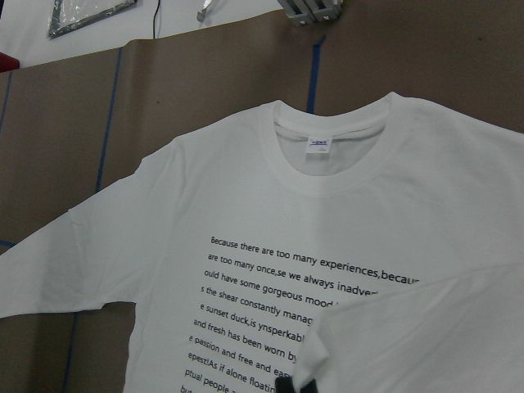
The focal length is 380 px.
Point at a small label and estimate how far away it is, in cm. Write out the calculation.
Pixel: (317, 145)
Endpoints: (307, 144), (330, 145)
Apparent size = √((330 - 307)² + (145 - 144)²) = 23 px
Physical size ≈ 2.9 cm
Depth = focal length · physical size / apparent size = 380 · 2.9 / 23 = 47.9 cm
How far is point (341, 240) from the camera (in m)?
0.434
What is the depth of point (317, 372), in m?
0.198
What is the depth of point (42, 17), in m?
1.032
